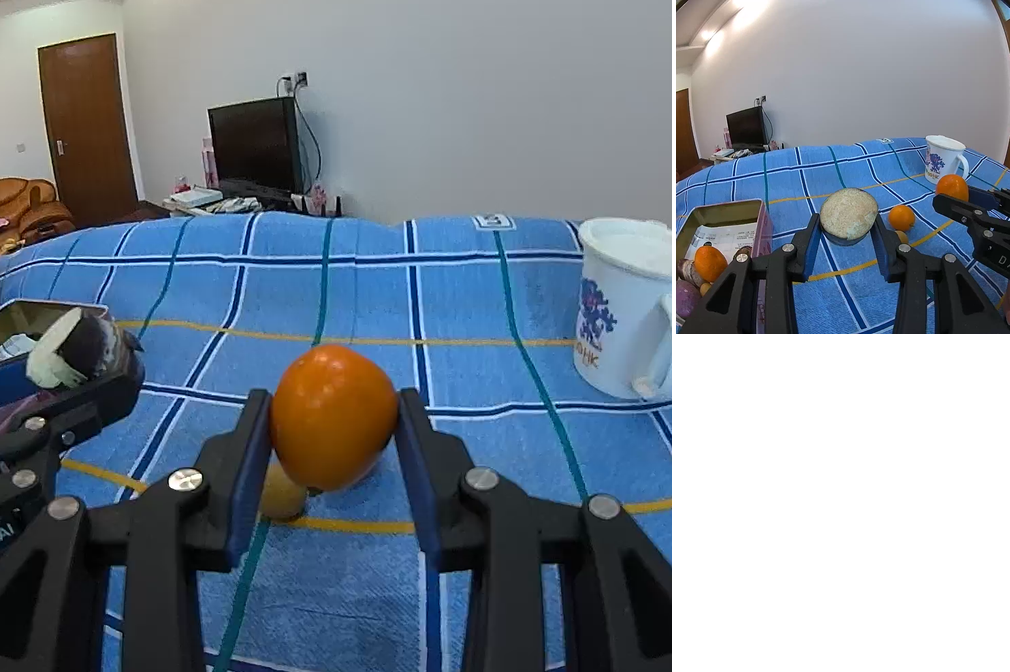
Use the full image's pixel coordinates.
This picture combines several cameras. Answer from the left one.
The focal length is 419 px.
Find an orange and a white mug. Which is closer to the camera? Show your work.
Orange: at (332, 418), depth ≈ 10.0 cm
White mug: at (639, 306), depth ≈ 18.9 cm
Compare the depths: 10.0 < 18.9
Closer: orange
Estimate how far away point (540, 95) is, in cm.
100.3
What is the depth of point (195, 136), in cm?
274.4
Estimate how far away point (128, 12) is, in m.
3.168
